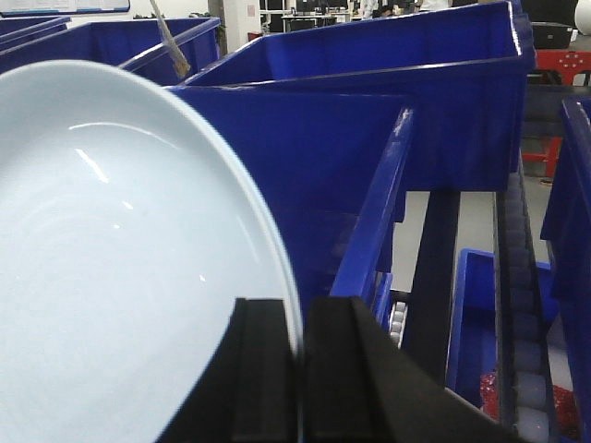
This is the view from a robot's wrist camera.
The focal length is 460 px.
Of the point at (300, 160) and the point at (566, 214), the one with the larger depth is the point at (300, 160).
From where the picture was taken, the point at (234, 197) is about 5.7 inches away.
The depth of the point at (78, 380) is 6.3 inches.
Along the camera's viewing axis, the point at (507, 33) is 27.3 inches out.
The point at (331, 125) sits 22.8 inches from the camera.
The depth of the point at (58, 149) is 6.4 inches.
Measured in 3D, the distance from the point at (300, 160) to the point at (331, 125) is 2.6 inches.
